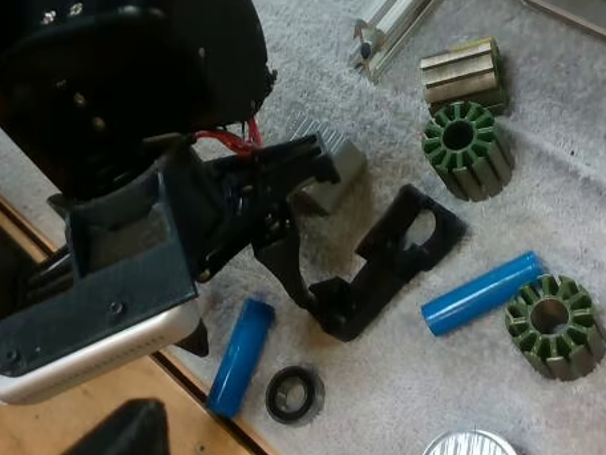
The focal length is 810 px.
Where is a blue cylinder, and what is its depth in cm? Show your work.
Position in the image: (485, 293)
Endpoints: (427, 323), (540, 265)
Apparent size = sqrt((540 - 427)^2 + (323 - 265)^2) = 127 px
Actual size ≈ 6.2 cm
Depth = focal length * actual size / apparent size = 810 * 6.2 / 127 = 39.5 cm
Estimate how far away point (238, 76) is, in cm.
30.0
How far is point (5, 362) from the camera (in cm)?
27.6
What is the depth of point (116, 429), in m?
0.10
